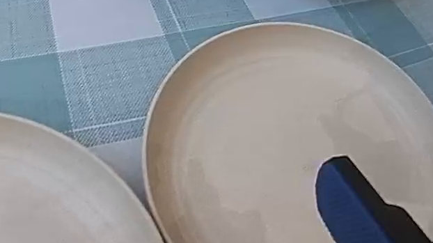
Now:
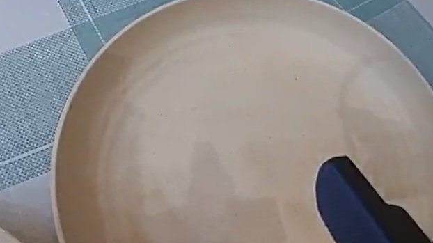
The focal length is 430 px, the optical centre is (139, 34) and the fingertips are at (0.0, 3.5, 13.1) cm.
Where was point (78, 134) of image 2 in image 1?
[163, 114]
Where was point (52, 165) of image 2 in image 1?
[142, 133]
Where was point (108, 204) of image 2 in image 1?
[178, 169]
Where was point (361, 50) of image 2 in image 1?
[390, 87]
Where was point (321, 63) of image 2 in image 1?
[359, 92]
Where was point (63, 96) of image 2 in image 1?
[154, 84]
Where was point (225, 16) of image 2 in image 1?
[287, 44]
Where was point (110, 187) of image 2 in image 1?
[180, 159]
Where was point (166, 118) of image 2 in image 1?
[229, 115]
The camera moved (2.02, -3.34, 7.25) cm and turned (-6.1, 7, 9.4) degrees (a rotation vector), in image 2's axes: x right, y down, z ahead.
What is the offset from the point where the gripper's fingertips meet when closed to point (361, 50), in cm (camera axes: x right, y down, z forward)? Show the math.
Match in image 1: (390, 87)
Lens distortion: large, but it has little effect on this depth
Without the rotation = (390, 87) rotated by (6.1, -7, -9.4) degrees = (325, 4)
Shift in y = 4 - 50 = -46 px
Pixels from centre = 4 - 34 = -30 px
Depth = (focal length × move down - pixels from centre × move ahead) / shift = (430 × (-3.34) - (-30) × 7.25) / (-46) = (-1436.2 - (-217.5)) / (-46) = -1218.7 / (-46) = 26.5 cm
Right of the camera ≈ 15.2 cm
Down from the camera ≈ 1.1 cm
Offset = (right, down, depth) - fingertips = (15.2, 1.1, 26.5) - (0.0, 3.5, 13.1) = (15.2, -2.4, 13.4) cm
Between the fingers? no
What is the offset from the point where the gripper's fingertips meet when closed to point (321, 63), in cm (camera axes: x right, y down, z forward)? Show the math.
Match in image 1: (359, 92)
Lens distortion: large, but it has little effect on this depth
Without the rotation = (359, 92) rotated by (6.1, -7, -9.4) degrees = (298, 14)
Shift in y = 14 - 63 = -49 px
Pixels from centre = 14 - 34 = -20 px
Depth = (focal length × move down - pixels from centre × move ahead) / shift = (430 × (-3.34) - (-20) × 7.25) / (-49) = (-1436.2 - (-145)) / (-49) = -1291.2 / (-49) = 26.4 cm
Right of the camera ≈ 12.1 cm
Down from the camera ≈ 1.9 cm
Offset = (right, down, depth) - fingertips = (12.1, 1.9, 26.4) - (0.0, 3.5, 13.1) = (12.1, -1.6, 13.3) cm
Between the fingers? no
